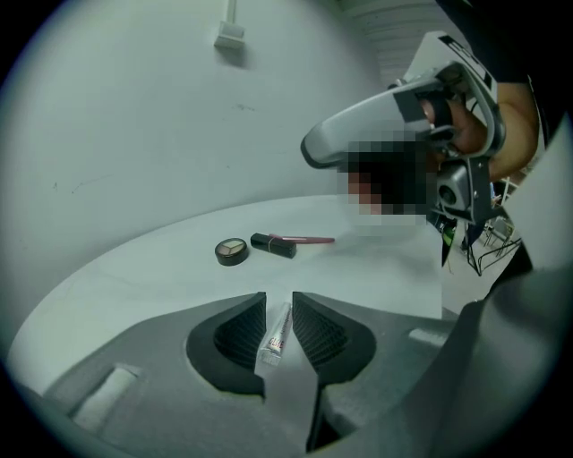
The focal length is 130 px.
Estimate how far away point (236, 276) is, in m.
0.165
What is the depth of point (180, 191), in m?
0.307
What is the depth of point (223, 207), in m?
0.406
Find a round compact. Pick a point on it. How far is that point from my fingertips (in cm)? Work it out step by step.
Where the fingertips would meet: pixel (294, 288), depth ~ 11.0 cm
Round compact: pixel (231, 251), depth ~ 18.8 cm
Ahead = object depth - fingertip depth = 18.8 - 11.0 = 7.8 cm
Right of the fingertips ~ -8.6 cm
Down from the fingertips ~ -1.7 cm
Total distance = sqrt(ahead**2 + right**2 + down**2) = sqrt(7.8**2 + (-8.6)**2 + (-1.7)**2) = 11.7 cm
